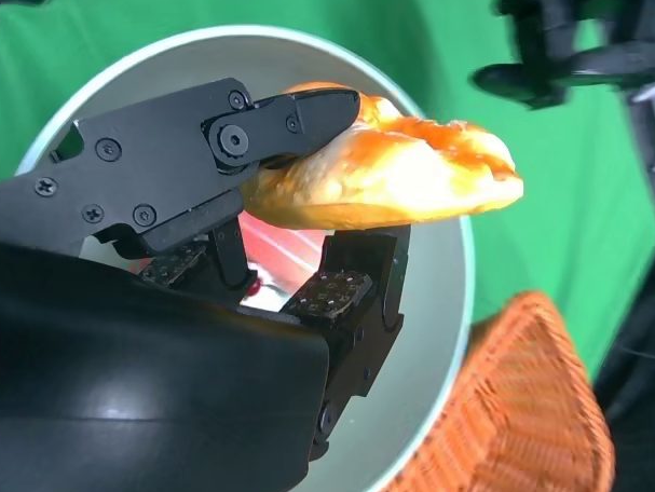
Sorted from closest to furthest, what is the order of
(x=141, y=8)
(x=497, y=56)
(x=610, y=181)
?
1. (x=141, y=8)
2. (x=497, y=56)
3. (x=610, y=181)

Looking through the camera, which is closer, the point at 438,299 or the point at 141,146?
the point at 141,146

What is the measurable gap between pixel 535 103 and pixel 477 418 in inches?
9.94

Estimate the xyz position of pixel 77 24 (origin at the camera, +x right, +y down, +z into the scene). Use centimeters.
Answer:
(-11.8, -10.5, 19.7)

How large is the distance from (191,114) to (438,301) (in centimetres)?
17.2

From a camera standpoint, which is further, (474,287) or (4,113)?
(474,287)

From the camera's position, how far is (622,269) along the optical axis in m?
0.505

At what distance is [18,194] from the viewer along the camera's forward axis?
79 mm

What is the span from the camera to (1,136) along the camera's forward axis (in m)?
0.182

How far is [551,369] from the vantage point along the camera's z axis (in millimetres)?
300

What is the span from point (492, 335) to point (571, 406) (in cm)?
13.0

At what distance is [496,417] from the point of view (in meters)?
0.355

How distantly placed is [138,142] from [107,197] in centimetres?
1.4

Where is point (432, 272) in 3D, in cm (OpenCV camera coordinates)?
(5.9, 1.5, 23.4)

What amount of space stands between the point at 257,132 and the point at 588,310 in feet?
1.560

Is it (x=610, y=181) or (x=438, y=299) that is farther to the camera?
(x=610, y=181)

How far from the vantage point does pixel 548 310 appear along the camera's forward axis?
273mm

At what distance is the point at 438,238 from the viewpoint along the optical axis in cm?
23.2

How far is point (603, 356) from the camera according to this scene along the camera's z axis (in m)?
0.493

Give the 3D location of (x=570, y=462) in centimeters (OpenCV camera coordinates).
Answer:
(19.1, 17.0, 32.3)

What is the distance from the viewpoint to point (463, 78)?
1.153 ft

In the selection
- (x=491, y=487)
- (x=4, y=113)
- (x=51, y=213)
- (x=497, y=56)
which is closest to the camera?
(x=51, y=213)

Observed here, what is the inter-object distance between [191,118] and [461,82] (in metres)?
0.308
